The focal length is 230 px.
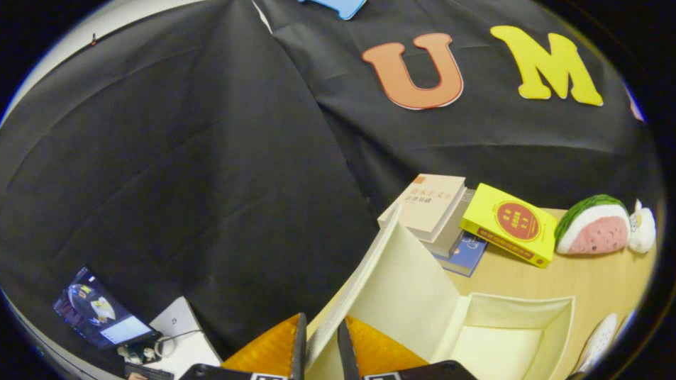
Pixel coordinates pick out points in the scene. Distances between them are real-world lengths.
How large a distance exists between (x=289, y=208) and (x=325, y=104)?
467 millimetres

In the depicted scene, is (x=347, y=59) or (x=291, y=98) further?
(x=291, y=98)

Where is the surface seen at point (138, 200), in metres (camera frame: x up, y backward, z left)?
(-0.012, -0.512, 0.622)

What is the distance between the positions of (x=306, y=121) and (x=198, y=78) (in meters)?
0.454

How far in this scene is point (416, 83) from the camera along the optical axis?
60.4cm

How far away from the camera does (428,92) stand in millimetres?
598

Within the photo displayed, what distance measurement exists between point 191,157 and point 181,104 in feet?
0.718

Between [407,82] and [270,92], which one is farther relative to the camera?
[270,92]

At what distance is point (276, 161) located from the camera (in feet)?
2.506

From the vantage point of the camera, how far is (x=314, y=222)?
2.800 ft

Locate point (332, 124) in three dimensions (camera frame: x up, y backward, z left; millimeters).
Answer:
(296, -864, 19)

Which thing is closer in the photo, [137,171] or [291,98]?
[137,171]

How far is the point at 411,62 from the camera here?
572 millimetres

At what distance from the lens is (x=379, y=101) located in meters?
0.714

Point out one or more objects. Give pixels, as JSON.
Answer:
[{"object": "table", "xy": [582, 277]}, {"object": "watermelon toy", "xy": [596, 224]}, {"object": "box", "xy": [550, 351]}]

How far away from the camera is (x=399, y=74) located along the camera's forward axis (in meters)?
0.613

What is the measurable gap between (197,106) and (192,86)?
0.318 feet

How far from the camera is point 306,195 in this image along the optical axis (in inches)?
32.71
